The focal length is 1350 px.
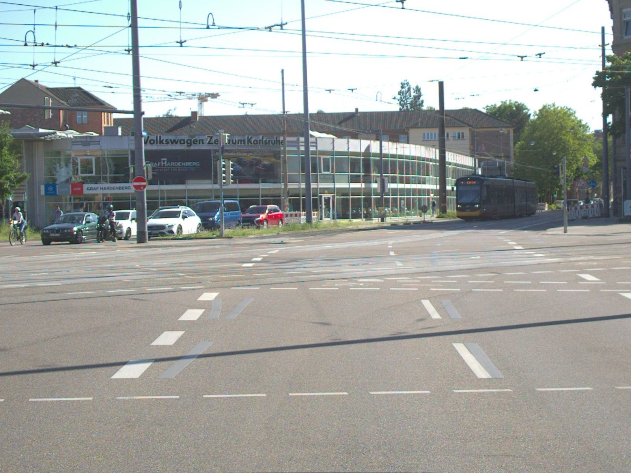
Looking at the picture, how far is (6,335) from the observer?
16214mm

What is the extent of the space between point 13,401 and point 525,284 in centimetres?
1454

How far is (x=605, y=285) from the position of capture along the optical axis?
78.7 feet

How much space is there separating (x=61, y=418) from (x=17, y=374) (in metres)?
2.82

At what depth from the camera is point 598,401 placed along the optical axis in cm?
1087

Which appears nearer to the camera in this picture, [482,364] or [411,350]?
[482,364]

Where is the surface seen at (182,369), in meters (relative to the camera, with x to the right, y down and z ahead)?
(-1.29, 1.28, 13.12)

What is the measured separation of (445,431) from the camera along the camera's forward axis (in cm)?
948

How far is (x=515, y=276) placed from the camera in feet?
85.9

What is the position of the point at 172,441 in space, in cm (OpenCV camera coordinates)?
(-96, 136, 904)

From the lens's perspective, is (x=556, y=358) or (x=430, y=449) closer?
(x=430, y=449)

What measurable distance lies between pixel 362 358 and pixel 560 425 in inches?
170

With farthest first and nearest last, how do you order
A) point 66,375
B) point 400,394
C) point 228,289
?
point 228,289, point 66,375, point 400,394

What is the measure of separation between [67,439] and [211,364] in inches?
172

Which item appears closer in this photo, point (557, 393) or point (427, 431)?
point (427, 431)

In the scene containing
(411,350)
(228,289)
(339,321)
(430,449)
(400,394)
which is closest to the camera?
(430,449)

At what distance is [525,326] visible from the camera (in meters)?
17.2

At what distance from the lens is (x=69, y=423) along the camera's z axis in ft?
32.5

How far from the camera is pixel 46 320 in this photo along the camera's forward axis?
59.6 feet

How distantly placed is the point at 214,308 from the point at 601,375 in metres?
8.09

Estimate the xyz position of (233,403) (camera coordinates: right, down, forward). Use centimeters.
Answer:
(-65, 133, 1079)

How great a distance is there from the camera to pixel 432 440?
29.7ft

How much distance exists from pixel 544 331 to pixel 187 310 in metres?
5.48
